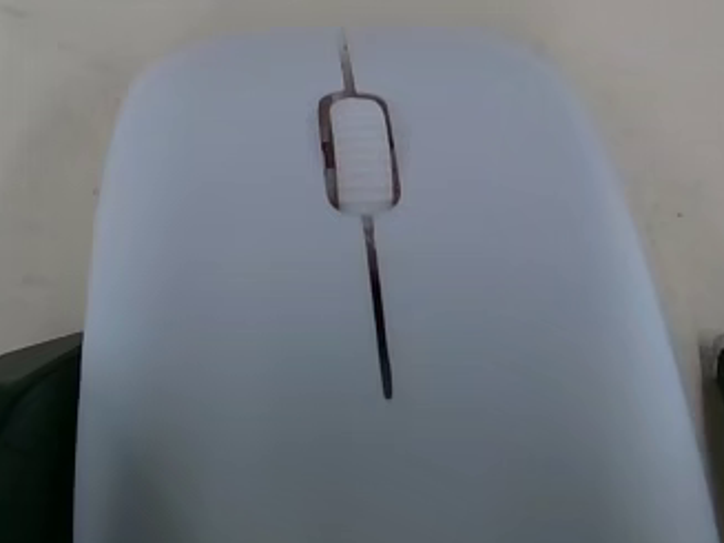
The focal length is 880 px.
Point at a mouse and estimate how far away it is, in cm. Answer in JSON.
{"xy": [397, 539], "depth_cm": 7.2}
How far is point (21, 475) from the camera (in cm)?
7.3
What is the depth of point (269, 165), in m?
0.093
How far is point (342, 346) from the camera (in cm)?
8.1
